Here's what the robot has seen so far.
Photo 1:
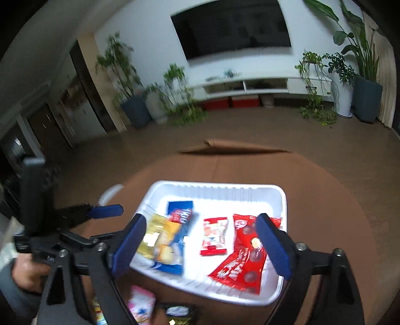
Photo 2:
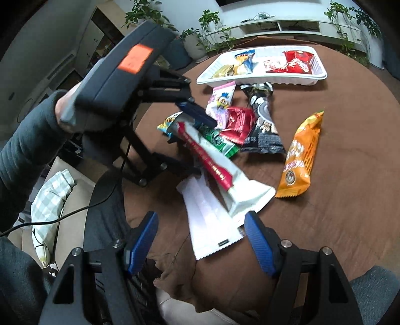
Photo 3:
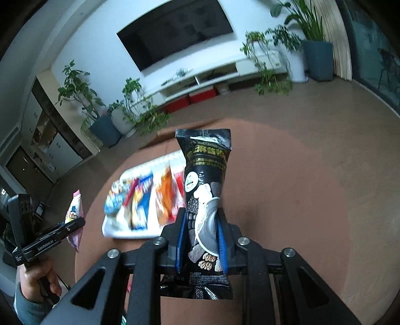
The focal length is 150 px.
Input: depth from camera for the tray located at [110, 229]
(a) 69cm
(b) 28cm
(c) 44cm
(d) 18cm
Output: (b) 28cm
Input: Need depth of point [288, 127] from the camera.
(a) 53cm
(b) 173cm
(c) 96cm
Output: (c) 96cm
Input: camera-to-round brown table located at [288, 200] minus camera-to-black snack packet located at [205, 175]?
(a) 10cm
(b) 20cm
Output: (a) 10cm
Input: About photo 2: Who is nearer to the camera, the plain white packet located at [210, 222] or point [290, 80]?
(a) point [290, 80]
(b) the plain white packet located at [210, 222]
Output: (b) the plain white packet located at [210, 222]
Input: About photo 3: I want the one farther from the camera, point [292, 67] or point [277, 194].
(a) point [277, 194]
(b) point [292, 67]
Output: (b) point [292, 67]
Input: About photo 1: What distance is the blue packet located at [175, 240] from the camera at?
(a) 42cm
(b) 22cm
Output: (b) 22cm
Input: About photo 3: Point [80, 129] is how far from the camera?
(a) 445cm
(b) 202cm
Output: (b) 202cm
